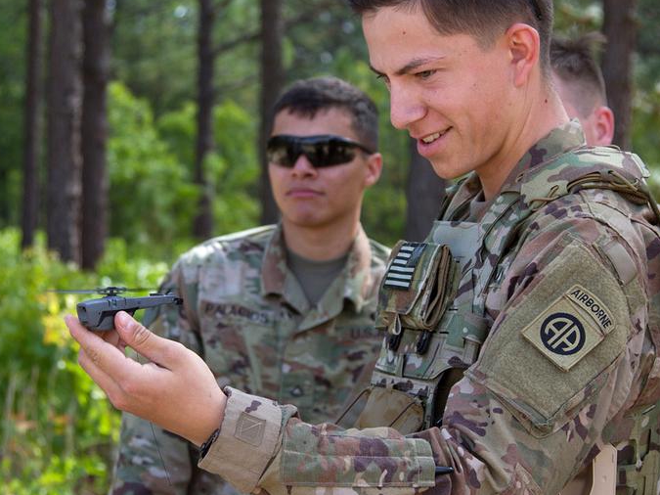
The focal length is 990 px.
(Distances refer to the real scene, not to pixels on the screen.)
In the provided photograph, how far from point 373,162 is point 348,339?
0.70 m

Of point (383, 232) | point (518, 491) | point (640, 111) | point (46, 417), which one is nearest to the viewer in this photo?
point (518, 491)

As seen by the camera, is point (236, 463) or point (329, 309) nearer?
point (236, 463)

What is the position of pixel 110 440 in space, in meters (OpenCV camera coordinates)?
(-1.29, 1.14, 5.83)

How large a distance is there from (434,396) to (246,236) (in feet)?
6.55

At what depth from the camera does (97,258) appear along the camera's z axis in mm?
13735

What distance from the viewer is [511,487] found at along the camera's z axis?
1.58 m

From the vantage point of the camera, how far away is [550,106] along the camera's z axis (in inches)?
80.8

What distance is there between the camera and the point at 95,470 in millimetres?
5217

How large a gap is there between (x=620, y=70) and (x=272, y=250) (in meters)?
3.64

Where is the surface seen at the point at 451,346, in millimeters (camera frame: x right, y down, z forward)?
(227, 185, 1840)

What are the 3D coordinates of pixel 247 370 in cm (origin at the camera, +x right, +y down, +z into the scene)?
(-28, 42, 340)

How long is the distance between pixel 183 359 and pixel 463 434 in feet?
1.57

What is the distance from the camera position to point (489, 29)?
1.87 m

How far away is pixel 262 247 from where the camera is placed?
12.1ft

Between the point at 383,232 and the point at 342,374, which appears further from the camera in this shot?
the point at 383,232

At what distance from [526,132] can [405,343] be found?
0.50 meters

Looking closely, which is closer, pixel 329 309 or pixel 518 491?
pixel 518 491

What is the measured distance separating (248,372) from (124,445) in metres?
0.48

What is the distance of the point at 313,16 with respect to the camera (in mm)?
13107

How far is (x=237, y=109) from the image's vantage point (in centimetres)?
3417

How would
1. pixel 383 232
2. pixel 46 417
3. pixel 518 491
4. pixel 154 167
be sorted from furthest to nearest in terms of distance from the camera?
pixel 383 232 > pixel 154 167 > pixel 46 417 > pixel 518 491

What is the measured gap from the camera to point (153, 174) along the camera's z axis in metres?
29.1
